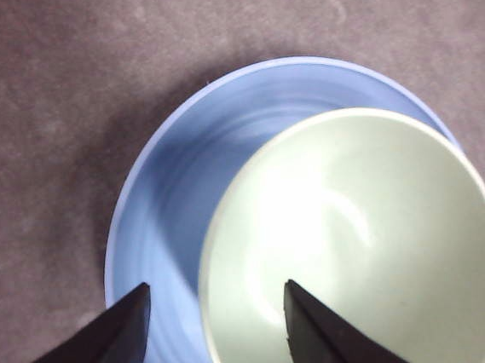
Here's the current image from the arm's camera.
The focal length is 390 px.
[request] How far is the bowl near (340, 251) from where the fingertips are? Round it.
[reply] Close to 11 cm.
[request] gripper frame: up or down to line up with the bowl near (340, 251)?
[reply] Move the gripper down.
